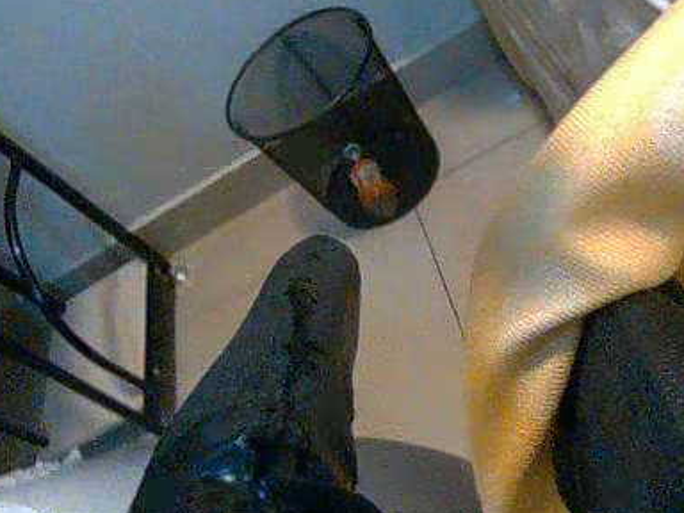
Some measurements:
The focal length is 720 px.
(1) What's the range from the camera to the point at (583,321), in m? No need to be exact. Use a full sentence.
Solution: In this image, the depth of the point at (583,321) is roughly 0.08 m.
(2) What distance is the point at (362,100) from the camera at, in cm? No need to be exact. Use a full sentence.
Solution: The distance between the lens and the point at (362,100) is 91 cm.
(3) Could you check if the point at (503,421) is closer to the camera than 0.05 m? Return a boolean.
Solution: false
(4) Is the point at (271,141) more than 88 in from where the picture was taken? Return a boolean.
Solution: false
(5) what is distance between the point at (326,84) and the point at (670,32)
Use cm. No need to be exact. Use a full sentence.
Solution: A straight line from the point at (326,84) to the point at (670,32) would be 105 cm long.
